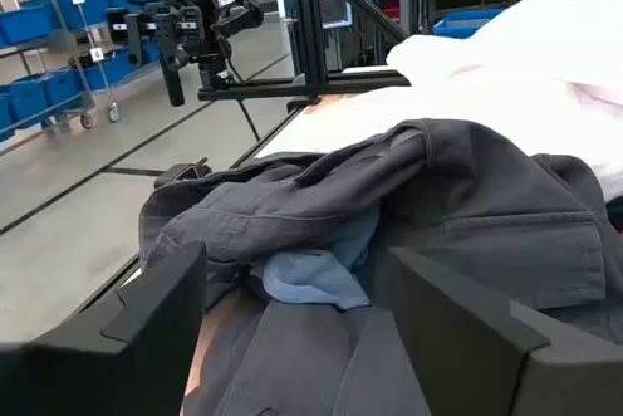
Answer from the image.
Q: Am I, at my fingertips, closer than 23cm to the grey garment at x=494, y=210? (Y/N)
A: Y
Q: teleop check: sideways distance from claw to the white cloth at x=550, y=77?
A: Should be 23.4cm to the right.
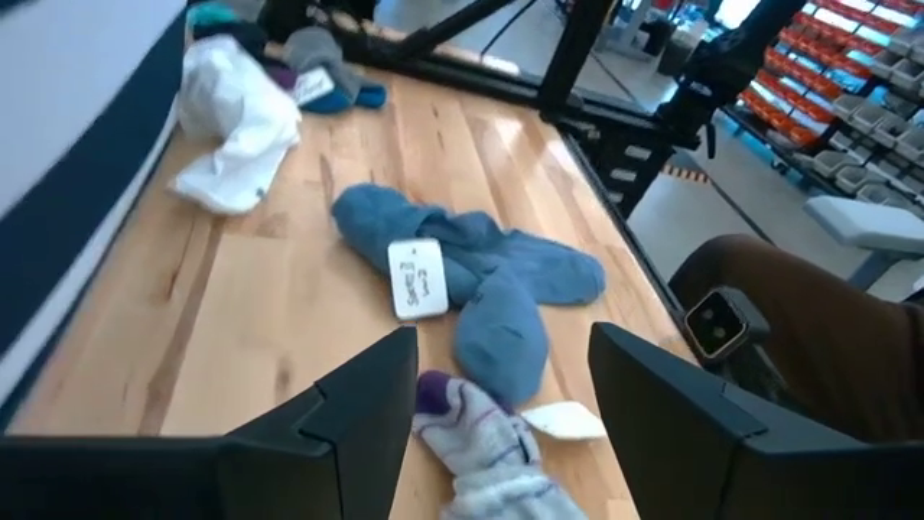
Q: Am I, at my fingertips, closer than 28cm to the white tag at x=415, y=254? (Y/N)
A: Y
Q: teleop check: sideways distance from claw to the white garment at x=236, y=107?
A: Should be 18.6cm to the left.
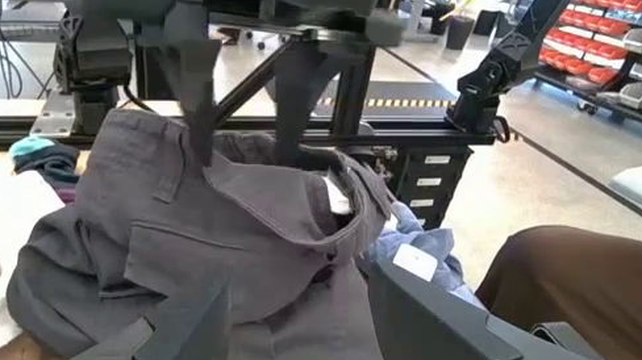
Q: Am I, at my fingertips, closer than 30cm to the dark grey garment at x=169, y=217? (Y/N)
A: Y
Q: teleop check: sideways distance from claw to the white garment at x=23, y=200?
A: Should be 24.0cm to the left.
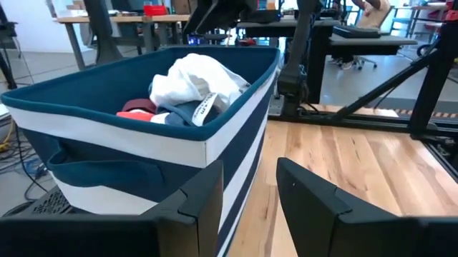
Q: Am I, at my fingertips, closer than 50cm to the white garment at x=197, y=77? (Y/N)
A: Y
Q: teleop check: sideways distance from claw to the white tag at x=202, y=110?
A: Should be 4.8cm to the left.
